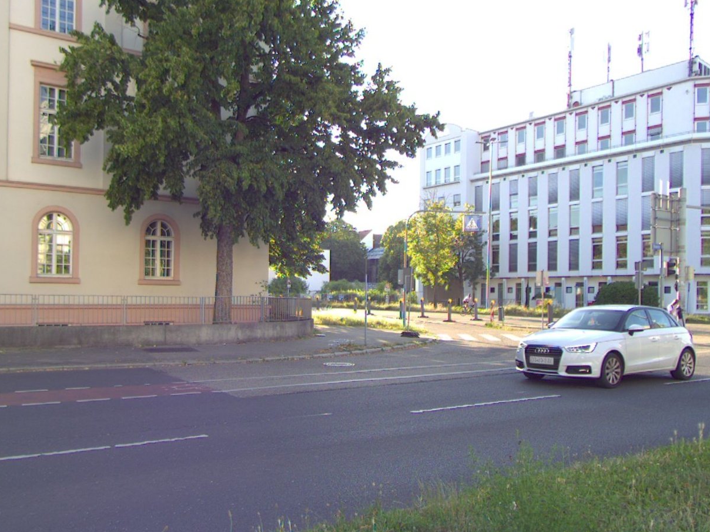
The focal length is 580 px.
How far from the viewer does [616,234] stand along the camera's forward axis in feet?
207

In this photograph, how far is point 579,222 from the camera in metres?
64.4

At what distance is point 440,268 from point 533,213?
11930 mm

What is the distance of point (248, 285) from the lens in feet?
73.4

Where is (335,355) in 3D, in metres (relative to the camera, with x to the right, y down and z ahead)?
(-0.55, 2.32, 15.55)

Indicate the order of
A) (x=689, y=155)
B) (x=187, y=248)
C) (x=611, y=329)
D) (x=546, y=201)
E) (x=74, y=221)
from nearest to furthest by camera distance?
(x=611, y=329), (x=74, y=221), (x=187, y=248), (x=689, y=155), (x=546, y=201)

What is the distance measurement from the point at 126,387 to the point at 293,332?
1139 cm

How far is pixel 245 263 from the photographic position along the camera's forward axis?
2227cm

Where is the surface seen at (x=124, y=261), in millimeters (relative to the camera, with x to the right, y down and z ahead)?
(-8107, -152, 19550)

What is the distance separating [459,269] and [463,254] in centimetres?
189

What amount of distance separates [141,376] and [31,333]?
18.2ft

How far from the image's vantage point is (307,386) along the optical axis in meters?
9.59

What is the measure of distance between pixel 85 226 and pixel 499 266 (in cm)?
5857

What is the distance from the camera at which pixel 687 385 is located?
34.0 feet

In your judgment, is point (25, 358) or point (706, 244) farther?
point (706, 244)

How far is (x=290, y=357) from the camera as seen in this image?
14742 millimetres

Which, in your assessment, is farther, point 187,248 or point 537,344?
point 187,248

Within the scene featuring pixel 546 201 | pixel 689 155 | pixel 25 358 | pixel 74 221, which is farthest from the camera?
pixel 546 201

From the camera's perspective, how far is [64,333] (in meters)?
14.6

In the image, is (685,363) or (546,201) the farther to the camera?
(546,201)

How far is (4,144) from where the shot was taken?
17491mm

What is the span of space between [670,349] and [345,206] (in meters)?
9.73

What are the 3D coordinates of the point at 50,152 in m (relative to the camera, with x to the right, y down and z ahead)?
(-10.16, -3.67, 18.44)
